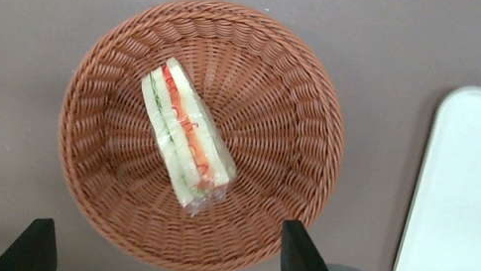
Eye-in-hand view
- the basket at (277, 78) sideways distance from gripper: right: 10 centimeters
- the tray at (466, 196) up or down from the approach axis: down
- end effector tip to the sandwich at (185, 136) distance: 19 centimeters
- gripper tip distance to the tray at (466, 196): 44 centimeters
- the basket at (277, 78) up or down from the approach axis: up
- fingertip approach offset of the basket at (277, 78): 27 centimeters
